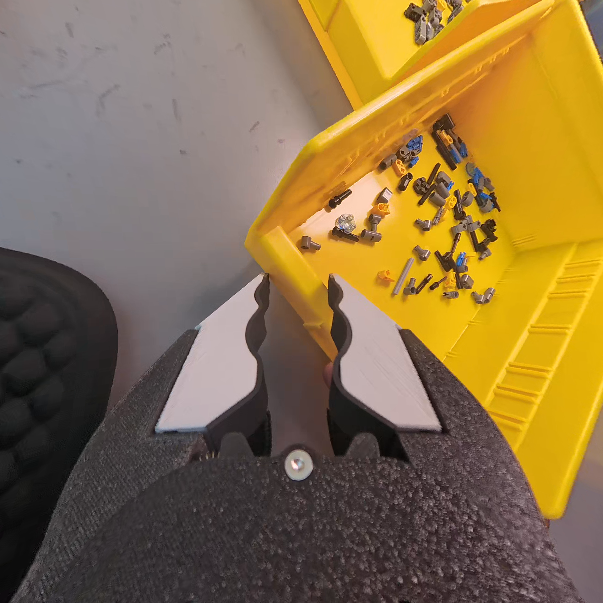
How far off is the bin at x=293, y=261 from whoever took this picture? 13.6 centimetres
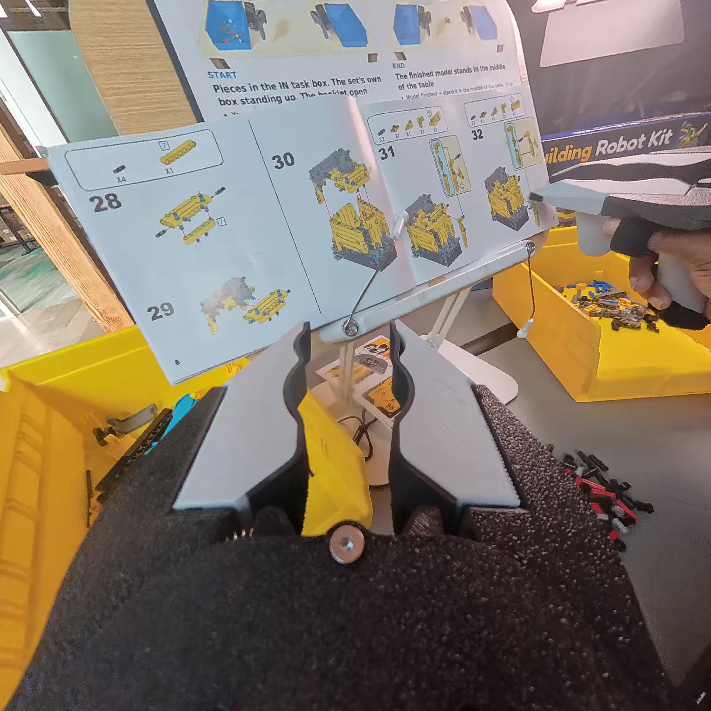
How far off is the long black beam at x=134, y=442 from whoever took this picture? 31.4 centimetres
